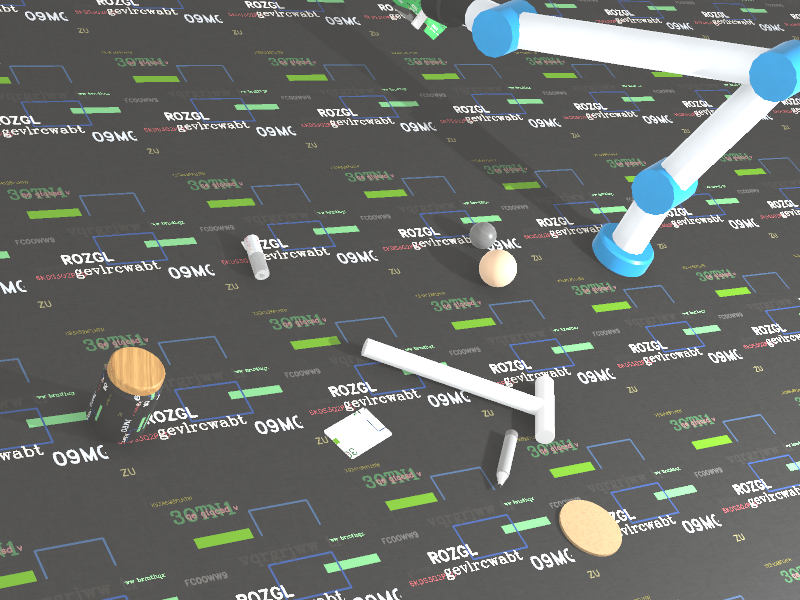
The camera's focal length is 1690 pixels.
Guess how far the ball @ (497, 268) is from the lens. Tell me briefly.
Close to 249 cm.
Guess how far the card @ (357, 433) is from the lens. Tell me briefly.
Close to 219 cm.
Guess how far the battery @ (256, 257) is from the lens. Tell me briefly.
Close to 234 cm.
Guess how far the jar @ (126, 394) is from the lens. Tell me briefly.
Close to 196 cm.
Guess how far the spot at pixel (777, 567) is from the lens. Tell me briefly.
Close to 233 cm.
Guess how far the spot at pixel (112, 170) is from the lens. Tell me briefly.
Close to 238 cm.
